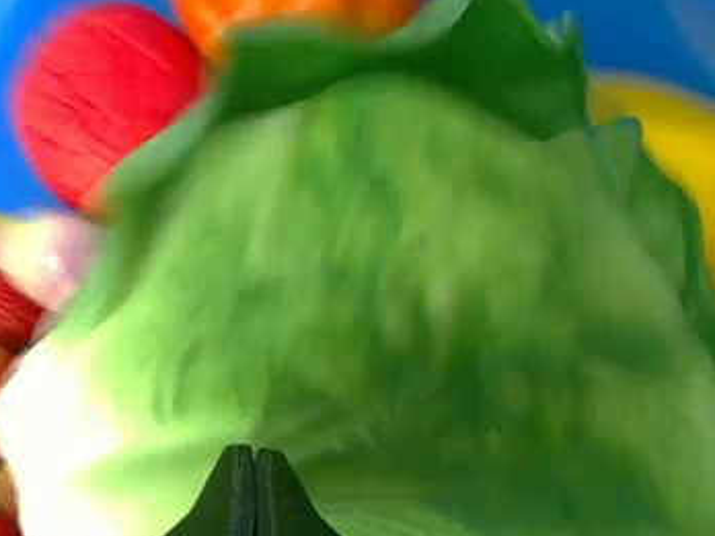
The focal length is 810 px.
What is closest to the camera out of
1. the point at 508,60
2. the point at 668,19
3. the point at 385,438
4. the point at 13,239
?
the point at 385,438

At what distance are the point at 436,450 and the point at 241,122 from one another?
0.239 ft

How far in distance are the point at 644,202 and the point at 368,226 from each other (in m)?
0.063

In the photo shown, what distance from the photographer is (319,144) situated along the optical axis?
155 millimetres

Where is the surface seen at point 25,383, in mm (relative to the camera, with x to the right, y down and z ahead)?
(-67, 23, 155)

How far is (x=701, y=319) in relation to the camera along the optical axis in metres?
0.176

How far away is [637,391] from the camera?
0.517 feet

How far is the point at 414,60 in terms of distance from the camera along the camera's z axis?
16.6cm

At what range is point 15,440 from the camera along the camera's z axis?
0.157 m

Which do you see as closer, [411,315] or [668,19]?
[411,315]

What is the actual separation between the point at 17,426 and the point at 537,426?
4.05 inches

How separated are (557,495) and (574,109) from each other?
0.078 m

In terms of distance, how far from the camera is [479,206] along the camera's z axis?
15.7 cm

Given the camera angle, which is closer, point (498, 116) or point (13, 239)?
point (498, 116)

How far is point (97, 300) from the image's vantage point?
0.499ft

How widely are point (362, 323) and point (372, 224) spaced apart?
0.061 ft

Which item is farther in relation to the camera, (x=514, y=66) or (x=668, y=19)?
(x=668, y=19)

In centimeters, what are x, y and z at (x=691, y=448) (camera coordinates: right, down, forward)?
(6.4, 3.5, 15.9)

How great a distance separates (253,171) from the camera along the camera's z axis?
0.504ft

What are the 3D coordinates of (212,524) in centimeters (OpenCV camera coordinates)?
(-1.9, 3.3, 10.0)

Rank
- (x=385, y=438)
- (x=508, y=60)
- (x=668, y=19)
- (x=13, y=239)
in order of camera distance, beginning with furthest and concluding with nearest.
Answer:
(x=668, y=19) → (x=13, y=239) → (x=508, y=60) → (x=385, y=438)

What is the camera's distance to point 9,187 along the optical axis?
27.6cm
